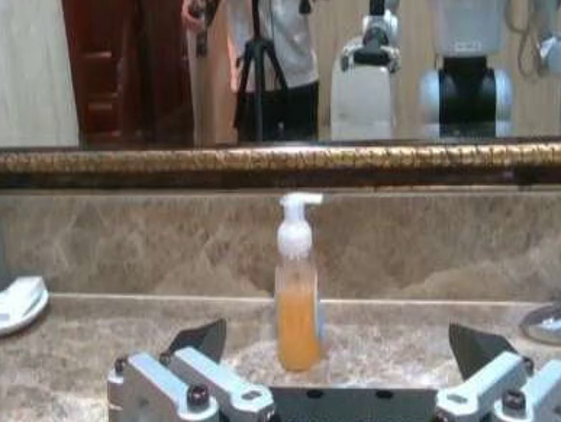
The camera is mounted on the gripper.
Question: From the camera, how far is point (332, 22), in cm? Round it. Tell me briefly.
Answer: Relative to the camera, point (332, 22) sits at a depth of 284 centimeters.

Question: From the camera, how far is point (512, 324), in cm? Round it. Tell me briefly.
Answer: Relative to the camera, point (512, 324) sits at a depth of 59 centimeters.

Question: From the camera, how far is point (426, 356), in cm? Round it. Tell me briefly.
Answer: Relative to the camera, point (426, 356) sits at a depth of 55 centimeters.

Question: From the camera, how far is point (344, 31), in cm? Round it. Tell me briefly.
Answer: Relative to the camera, point (344, 31) sits at a depth of 267 centimeters.

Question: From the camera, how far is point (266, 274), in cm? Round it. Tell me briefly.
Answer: Relative to the camera, point (266, 274) sits at a depth of 68 centimeters.

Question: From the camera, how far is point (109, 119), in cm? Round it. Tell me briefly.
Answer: Relative to the camera, point (109, 119) sits at a depth of 209 centimeters.

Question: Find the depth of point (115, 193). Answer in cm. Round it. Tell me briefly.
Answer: In this image, the depth of point (115, 193) is roughly 70 centimeters.

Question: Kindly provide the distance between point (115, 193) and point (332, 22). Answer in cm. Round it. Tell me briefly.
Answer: A string stretched from point (115, 193) to point (332, 22) would measure 237 centimeters.

